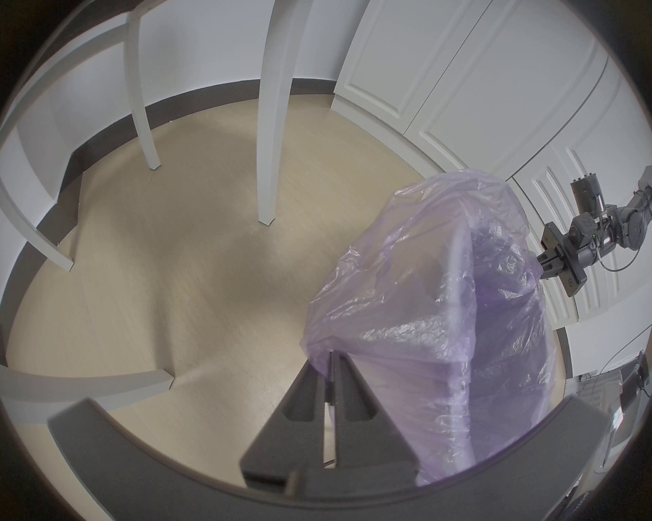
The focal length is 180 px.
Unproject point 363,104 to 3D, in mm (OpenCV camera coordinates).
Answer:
(161, -671, 580)

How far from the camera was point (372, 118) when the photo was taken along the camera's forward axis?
0.609m

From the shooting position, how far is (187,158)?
34.5 cm

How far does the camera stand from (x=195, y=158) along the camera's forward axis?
35.1 centimetres

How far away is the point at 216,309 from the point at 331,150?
0.549 meters

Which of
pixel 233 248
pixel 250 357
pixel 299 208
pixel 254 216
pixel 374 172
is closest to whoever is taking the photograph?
pixel 250 357

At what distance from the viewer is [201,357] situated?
21.0 centimetres

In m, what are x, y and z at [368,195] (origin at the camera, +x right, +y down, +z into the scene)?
(0.119, -0.186, 0.462)

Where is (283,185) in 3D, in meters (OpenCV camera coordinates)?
(-0.098, -0.182, 0.389)

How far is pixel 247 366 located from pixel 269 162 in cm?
29.3

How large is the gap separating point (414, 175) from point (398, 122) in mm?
226

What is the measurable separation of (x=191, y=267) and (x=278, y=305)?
16.7 cm

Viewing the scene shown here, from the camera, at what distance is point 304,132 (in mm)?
524

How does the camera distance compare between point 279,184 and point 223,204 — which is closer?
point 223,204

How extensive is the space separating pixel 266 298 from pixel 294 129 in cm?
57.5

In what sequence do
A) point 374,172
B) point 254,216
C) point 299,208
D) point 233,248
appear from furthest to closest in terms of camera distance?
point 374,172 → point 299,208 → point 254,216 → point 233,248

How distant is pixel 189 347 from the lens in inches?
8.23

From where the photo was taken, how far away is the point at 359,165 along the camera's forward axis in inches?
20.53

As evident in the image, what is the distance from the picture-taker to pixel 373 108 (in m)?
0.566

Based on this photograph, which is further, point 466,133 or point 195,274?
point 466,133

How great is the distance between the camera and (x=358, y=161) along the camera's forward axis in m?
0.527

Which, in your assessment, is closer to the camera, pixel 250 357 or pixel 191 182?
pixel 250 357

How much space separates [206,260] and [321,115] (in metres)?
0.754
